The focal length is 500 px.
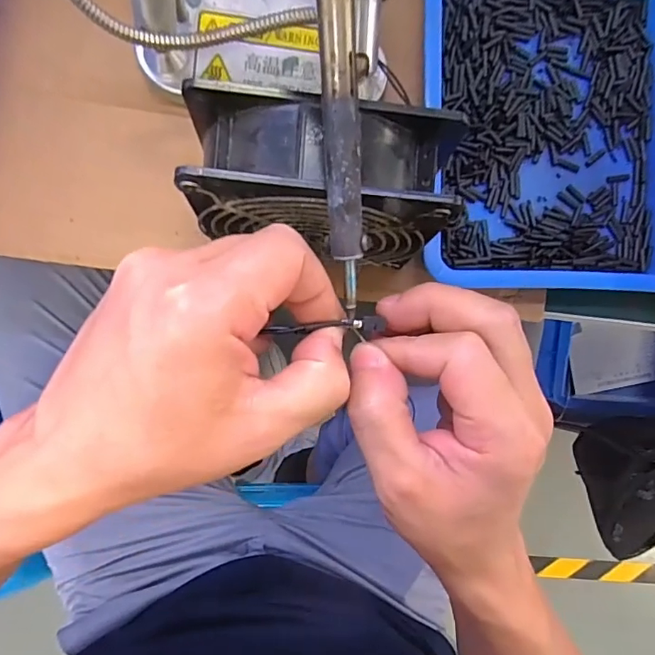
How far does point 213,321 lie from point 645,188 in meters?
0.32

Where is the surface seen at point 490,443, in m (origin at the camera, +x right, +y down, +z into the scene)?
(0.064, 0.046, 0.192)

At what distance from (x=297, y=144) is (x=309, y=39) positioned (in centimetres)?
14.9

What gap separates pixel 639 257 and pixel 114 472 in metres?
0.34

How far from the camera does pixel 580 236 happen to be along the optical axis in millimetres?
333

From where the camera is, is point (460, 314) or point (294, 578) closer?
point (460, 314)

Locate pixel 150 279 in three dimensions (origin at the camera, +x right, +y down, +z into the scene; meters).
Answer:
(-0.057, -0.015, 0.167)

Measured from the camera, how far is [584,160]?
1.116ft

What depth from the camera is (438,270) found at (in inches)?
12.03

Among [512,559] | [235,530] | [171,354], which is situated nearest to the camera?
[171,354]

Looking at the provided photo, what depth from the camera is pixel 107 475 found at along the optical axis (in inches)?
6.66

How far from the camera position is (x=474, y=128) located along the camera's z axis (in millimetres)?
325

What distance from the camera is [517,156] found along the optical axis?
333 mm

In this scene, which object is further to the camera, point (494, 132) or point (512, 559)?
point (494, 132)

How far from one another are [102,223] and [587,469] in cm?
61.8

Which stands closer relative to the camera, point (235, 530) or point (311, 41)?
point (311, 41)

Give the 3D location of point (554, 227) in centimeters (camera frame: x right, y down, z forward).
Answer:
(14.9, -6.4, 33.2)

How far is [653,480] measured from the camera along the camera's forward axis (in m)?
0.54

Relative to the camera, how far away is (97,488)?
0.17 m

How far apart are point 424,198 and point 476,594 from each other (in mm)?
183

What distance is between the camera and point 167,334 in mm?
159

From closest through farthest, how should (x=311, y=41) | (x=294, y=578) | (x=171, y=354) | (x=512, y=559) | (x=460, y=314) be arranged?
(x=171, y=354)
(x=460, y=314)
(x=512, y=559)
(x=311, y=41)
(x=294, y=578)

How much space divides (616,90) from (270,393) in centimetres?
31.8
